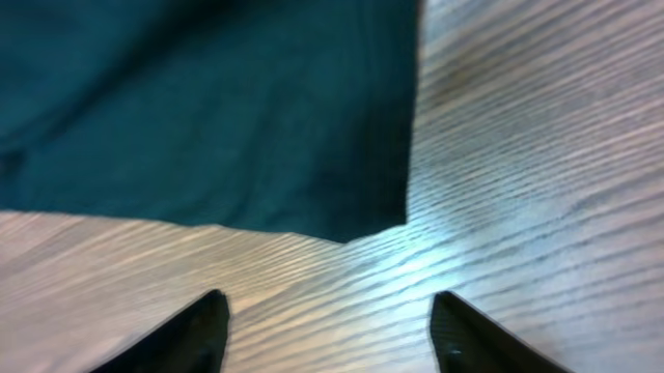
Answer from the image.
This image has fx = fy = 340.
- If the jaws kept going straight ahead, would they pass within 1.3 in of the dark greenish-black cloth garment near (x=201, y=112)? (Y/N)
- N
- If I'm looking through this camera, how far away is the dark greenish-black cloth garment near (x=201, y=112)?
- Roughly 6.3 in.
